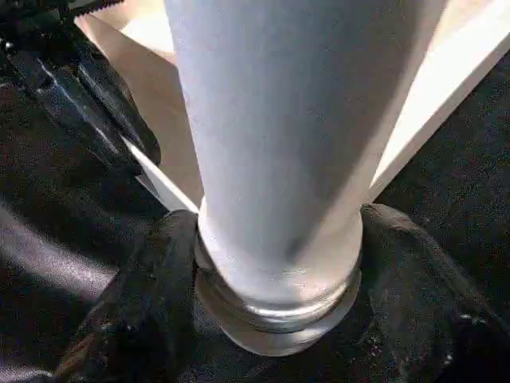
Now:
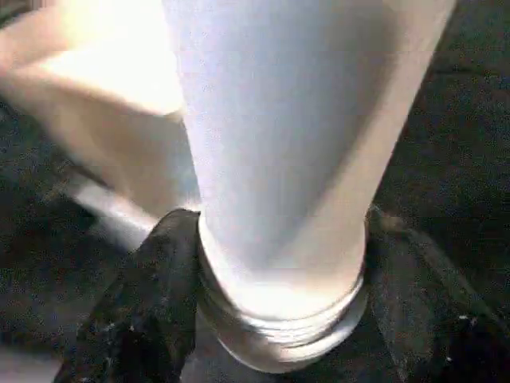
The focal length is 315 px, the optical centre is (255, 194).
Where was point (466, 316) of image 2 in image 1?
on the gripper
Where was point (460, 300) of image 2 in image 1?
on the gripper
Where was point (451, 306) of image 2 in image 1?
on the gripper
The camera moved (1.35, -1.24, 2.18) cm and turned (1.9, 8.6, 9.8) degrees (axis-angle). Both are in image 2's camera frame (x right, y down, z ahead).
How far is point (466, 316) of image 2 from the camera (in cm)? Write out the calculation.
In image 1: it moves with the camera, so can't triangulate
Estimated depth ≈ 5.8 cm
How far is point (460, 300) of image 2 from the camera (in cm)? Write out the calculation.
In image 1: it moves with the camera, so can't triangulate
Estimated depth ≈ 6.1 cm
